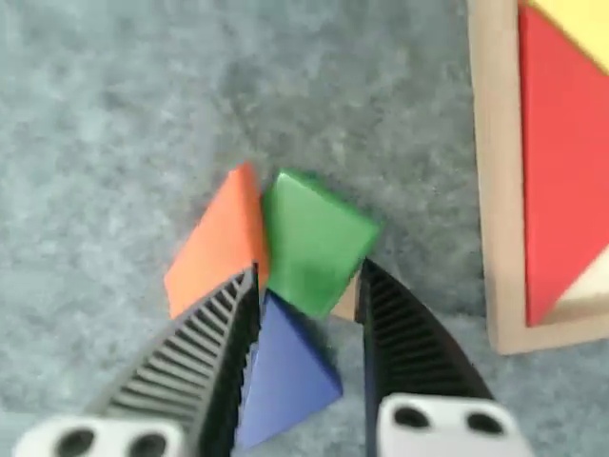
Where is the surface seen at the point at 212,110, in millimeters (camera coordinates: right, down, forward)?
(-27, -36, 130)

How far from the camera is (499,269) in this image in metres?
0.137

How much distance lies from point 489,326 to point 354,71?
3.79 inches

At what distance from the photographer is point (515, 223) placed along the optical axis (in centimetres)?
13.5

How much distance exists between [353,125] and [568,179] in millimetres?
66

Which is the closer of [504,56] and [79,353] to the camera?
[504,56]

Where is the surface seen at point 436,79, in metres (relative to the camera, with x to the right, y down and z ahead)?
(0.040, -0.045, 0.129)

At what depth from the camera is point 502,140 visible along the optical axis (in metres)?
0.126

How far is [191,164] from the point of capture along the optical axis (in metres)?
0.135

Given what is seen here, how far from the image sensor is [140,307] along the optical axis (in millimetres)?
148

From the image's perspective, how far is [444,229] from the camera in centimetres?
14.3

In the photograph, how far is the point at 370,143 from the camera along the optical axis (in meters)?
0.134

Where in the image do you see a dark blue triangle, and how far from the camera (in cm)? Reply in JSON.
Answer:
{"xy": [285, 372], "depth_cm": 14.5}

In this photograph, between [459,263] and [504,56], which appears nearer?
[504,56]

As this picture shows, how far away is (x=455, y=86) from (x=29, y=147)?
0.131 meters

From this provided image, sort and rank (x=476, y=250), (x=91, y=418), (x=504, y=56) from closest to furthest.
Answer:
(x=91, y=418)
(x=504, y=56)
(x=476, y=250)

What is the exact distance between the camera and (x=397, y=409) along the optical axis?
75 mm

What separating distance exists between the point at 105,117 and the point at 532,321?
0.493ft
